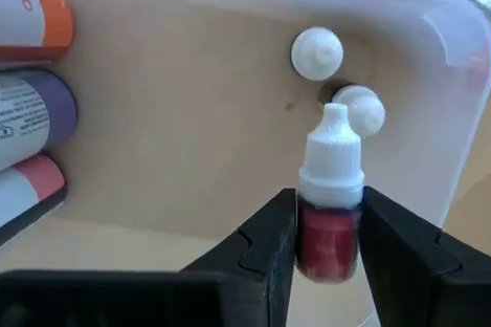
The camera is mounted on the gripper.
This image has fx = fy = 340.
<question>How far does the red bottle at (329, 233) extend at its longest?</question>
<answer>Roughly 5 cm at its longest.</answer>
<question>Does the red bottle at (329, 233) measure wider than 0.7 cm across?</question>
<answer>yes</answer>
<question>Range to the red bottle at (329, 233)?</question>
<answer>The camera is 9 cm from the red bottle at (329, 233).</answer>
